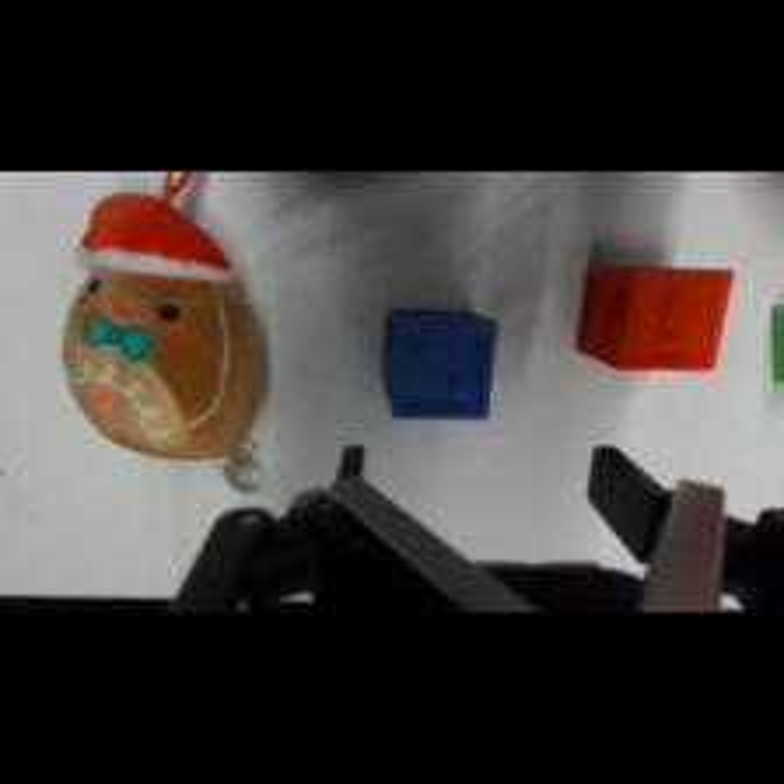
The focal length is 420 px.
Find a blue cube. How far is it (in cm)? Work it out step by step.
Pixel: (439, 365)
Endpoints: (386, 364), (491, 364)
Size in the image = 491 - 386 = 105 px
Physical size ~ 5.7 cm
Distance = focal length * physical size / size in the image = 420 * 5.7 / 105 = 22.8 cm
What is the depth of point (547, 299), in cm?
27.4
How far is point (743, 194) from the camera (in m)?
0.261
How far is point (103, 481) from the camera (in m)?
0.293
